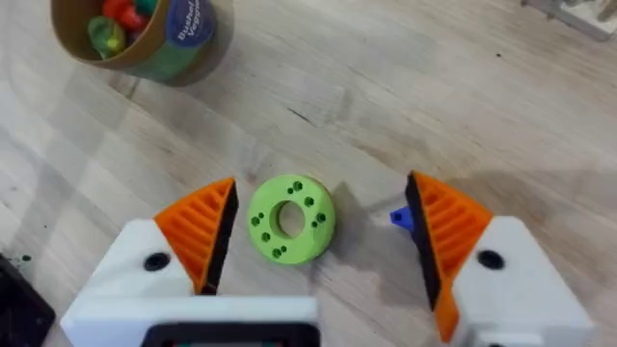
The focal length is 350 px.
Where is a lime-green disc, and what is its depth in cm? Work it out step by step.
Position in the image: (290, 188)
Edges: (291, 175), (291, 264)
Span in the image = 264 - 175 = 89 px
Physical span ≈ 8.6 cm
Depth = focal length · physical span / span in the image = 350 · 8.6 / 89 = 33.8 cm
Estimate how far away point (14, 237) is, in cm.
49.1
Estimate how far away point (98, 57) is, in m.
0.361
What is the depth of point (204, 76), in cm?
41.0
